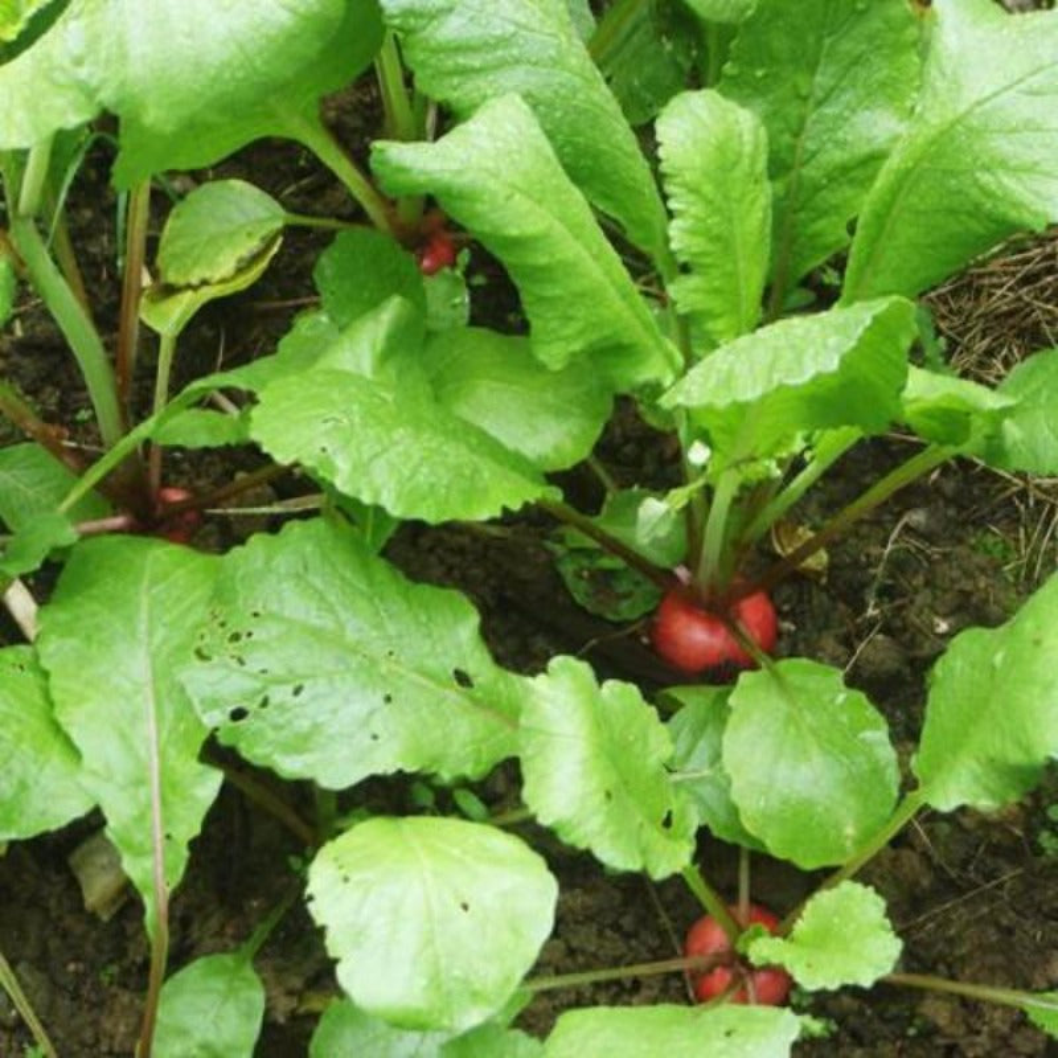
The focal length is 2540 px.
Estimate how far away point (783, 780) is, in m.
0.602
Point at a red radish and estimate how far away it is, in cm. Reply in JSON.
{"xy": [712, 632], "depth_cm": 64.4}
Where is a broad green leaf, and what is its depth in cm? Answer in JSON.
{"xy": [132, 693], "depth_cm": 59.5}
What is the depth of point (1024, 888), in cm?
64.3
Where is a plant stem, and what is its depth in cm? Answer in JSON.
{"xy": [72, 328], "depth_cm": 63.1}
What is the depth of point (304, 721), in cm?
57.5
